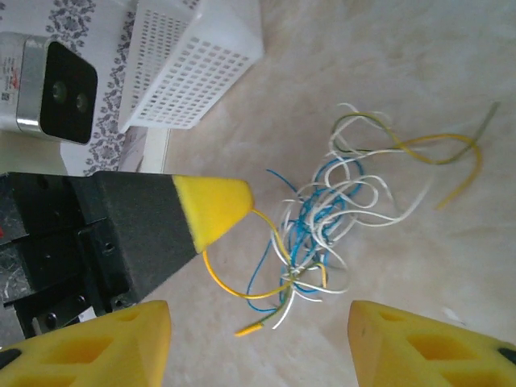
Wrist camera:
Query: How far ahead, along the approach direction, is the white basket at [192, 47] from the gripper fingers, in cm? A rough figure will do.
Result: 30
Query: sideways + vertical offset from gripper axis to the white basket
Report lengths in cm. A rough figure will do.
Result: 7 left / 7 up
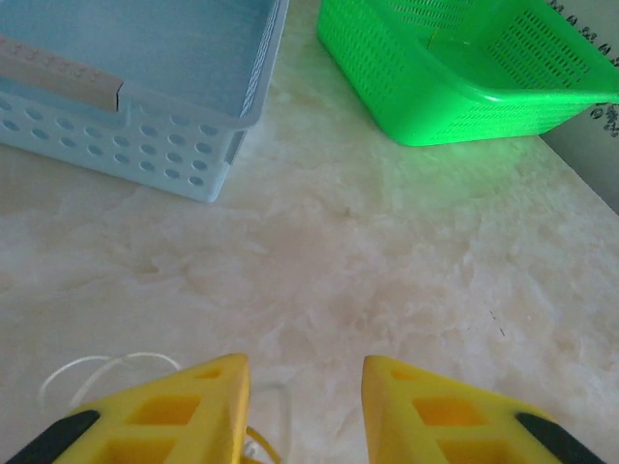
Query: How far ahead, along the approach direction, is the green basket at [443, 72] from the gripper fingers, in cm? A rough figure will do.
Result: 23
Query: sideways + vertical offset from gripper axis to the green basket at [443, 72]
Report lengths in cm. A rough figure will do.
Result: 10 right / 6 up
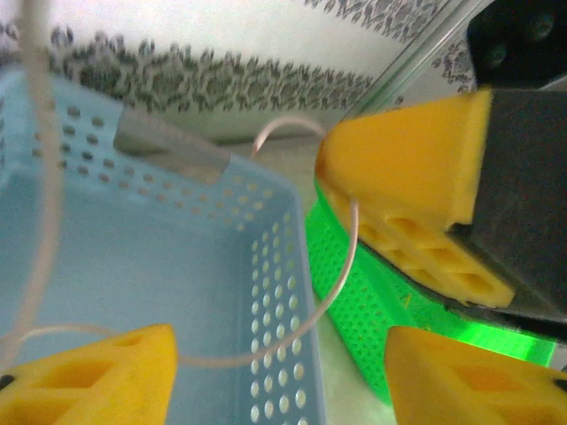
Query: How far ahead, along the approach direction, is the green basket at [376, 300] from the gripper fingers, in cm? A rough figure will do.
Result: 15
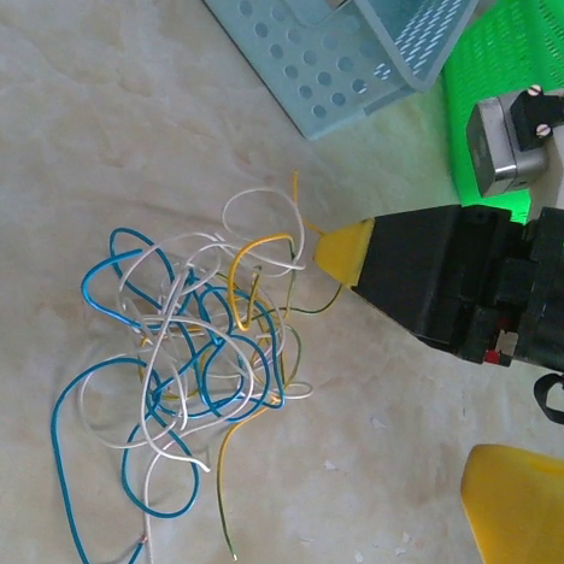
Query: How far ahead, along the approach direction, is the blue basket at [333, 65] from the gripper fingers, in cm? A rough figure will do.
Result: 23
